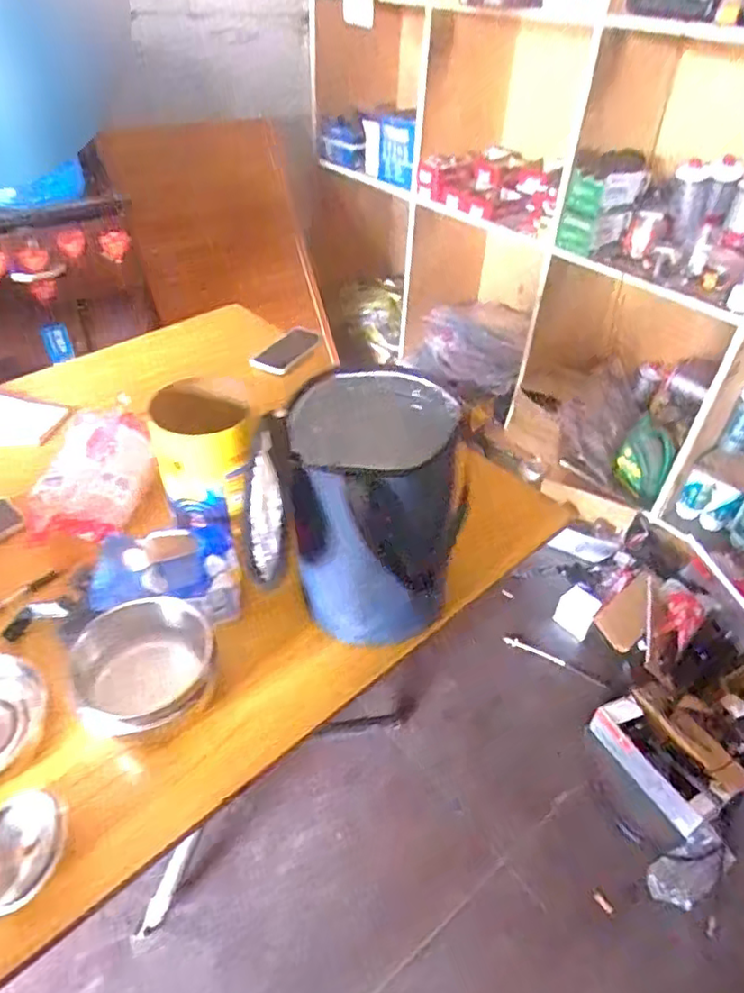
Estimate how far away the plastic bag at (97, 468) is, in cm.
91.6
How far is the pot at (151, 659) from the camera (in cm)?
66.5
